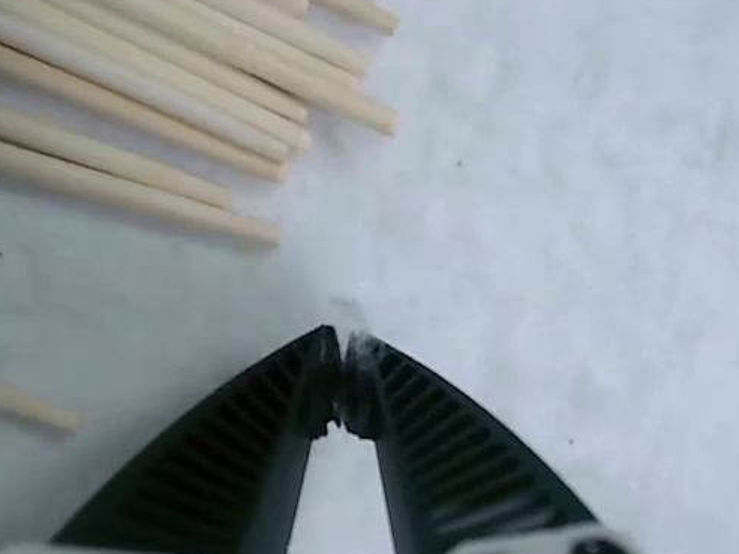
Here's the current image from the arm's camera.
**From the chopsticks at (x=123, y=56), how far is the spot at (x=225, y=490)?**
about 9.0cm

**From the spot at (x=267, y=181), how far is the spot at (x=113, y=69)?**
about 3.7cm

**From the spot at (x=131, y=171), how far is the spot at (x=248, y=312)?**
about 3.7cm

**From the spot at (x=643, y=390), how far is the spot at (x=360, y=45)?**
about 10.3cm

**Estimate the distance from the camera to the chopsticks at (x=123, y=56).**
about 13.7cm

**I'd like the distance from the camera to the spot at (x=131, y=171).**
about 13.8cm

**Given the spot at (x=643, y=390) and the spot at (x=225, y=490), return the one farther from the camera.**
the spot at (x=643, y=390)

